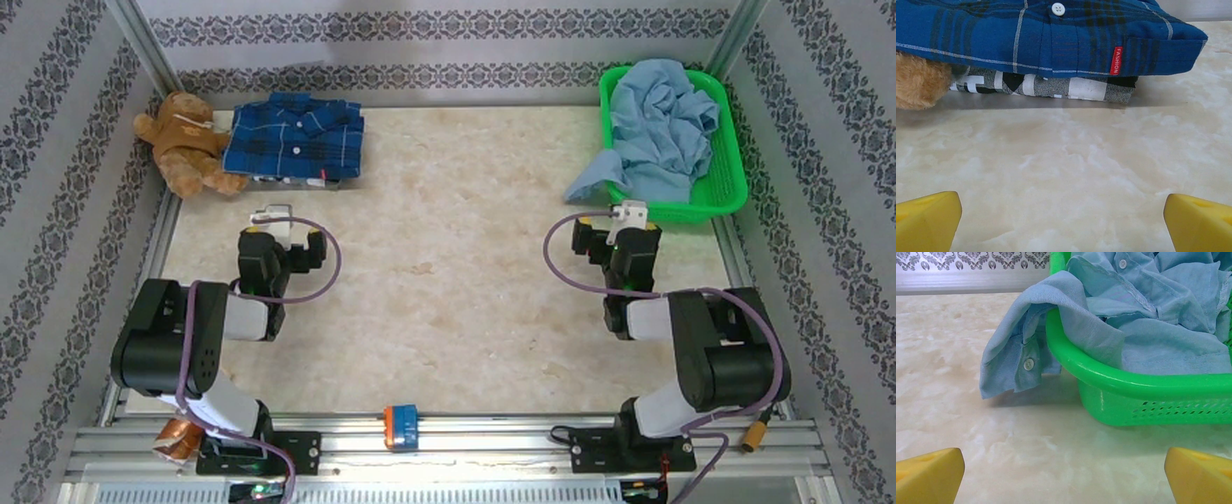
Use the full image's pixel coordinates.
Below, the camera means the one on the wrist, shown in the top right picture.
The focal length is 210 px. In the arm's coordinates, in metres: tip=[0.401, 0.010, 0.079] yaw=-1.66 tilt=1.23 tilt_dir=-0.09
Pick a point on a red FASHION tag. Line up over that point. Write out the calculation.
Red FASHION tag: pixel (1117, 60)
Spot straight below the gripper: (1061, 244)
Offset right in the image ≈ 0.049 m
Offset up in the image ≈ 0.130 m
Image right, in the arm's axes = (cos(yaw), sin(yaw)) = (cos(-1.66), sin(-1.66)) = (-0.089, -0.996)
Image up, in the arm's axes = (-sin(yaw), cos(yaw)) = (0.996, -0.089)
Move = offset right × image right + offset up × image up = 0.049 × (-0.089, -0.996) + 0.130 × (0.996, -0.089) = (0.125, -0.060) m
Goal = tip + move = (0.401, 0.010) + (0.125, -0.060) = (0.526, -0.050) m
Length of the move = √(0.125² + (-0.060)²) = 0.139 m
Lined up before the move (within 0.02 m)? 0.139 ≥ 0.02, so no
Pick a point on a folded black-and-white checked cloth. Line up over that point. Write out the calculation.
Folded black-and-white checked cloth: pixel (1053, 88)
Spot straight below the gripper: (1061, 244)
Offset right in the image ≈ -0.009 m
Offset up in the image ≈ 0.147 m
Image right, in the arm's axes = (cos(yaw), sin(yaw)) = (cos(-1.66), sin(-1.66)) = (-0.089, -0.996)
Image up, in the arm's axes = (-sin(yaw), cos(yaw)) = (0.996, -0.089)
Move = offset right × image right + offset up × image up = -0.009 × (-0.089, -0.996) + 0.147 × (0.996, -0.089) = (0.147, -0.004) m
Goal = tip + move = (0.401, 0.010) + (0.147, -0.004) = (0.548, 0.006) m
Length of the move = √(0.147² + (-0.004)²) = 0.147 m
Lined up before the move (within 0.02 m)? 0.147 ≥ 0.02, so no
